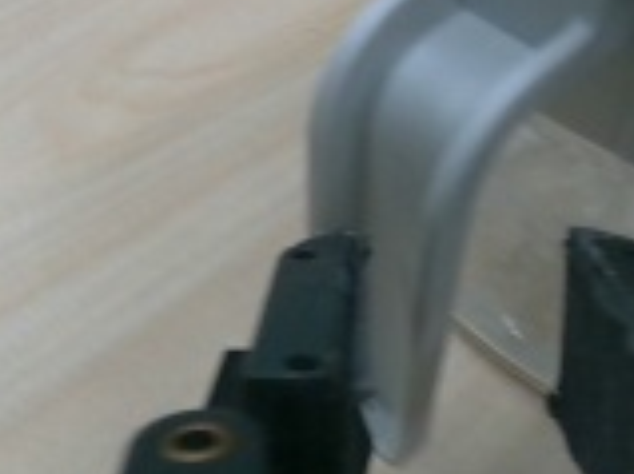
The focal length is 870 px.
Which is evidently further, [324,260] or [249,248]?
[249,248]

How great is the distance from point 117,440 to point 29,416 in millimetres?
19

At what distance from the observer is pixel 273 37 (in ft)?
0.80

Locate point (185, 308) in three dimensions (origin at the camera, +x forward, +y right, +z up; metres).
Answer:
(0.187, -0.027, -0.015)

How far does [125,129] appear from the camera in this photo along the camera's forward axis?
0.22 meters

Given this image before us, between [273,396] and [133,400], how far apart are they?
0.10 meters

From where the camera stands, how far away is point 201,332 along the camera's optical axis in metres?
0.18

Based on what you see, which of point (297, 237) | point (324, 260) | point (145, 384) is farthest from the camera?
point (297, 237)

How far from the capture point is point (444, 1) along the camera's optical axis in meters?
0.09

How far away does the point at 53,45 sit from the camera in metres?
0.25

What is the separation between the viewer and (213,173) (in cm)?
21.1

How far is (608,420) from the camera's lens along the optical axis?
83mm

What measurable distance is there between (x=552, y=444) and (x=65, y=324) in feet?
0.34

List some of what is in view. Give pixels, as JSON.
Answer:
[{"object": "single grey handle", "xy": [408, 181]}]

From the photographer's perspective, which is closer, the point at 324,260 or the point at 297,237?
the point at 324,260

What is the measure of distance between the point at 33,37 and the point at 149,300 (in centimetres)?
10.0

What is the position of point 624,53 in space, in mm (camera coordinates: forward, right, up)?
(99, 36, 22)

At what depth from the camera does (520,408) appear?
167 mm
